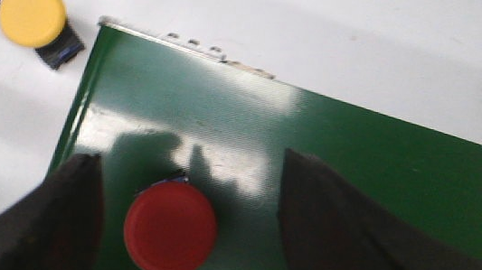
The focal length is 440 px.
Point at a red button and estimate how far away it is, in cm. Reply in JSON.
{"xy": [171, 222], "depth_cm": 20.4}
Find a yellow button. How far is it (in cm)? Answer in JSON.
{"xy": [33, 11], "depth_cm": 25.7}
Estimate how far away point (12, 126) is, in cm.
32.1
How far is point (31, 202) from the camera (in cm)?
9.0
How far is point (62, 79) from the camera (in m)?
0.328
